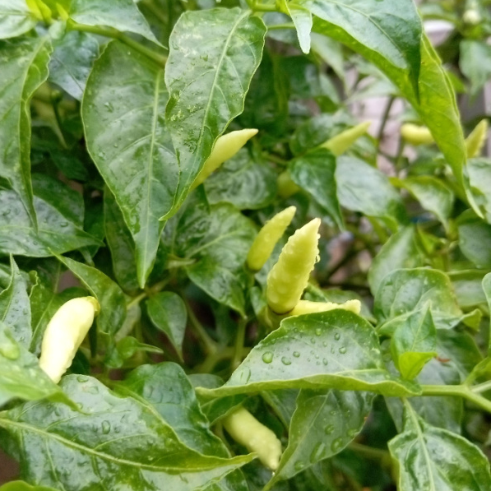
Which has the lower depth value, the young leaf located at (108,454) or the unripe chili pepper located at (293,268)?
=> From the camera's viewpoint, the closer of the young leaf located at (108,454) and the unripe chili pepper located at (293,268) is the young leaf.
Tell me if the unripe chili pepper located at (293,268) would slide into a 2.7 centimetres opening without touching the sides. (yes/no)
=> Yes.
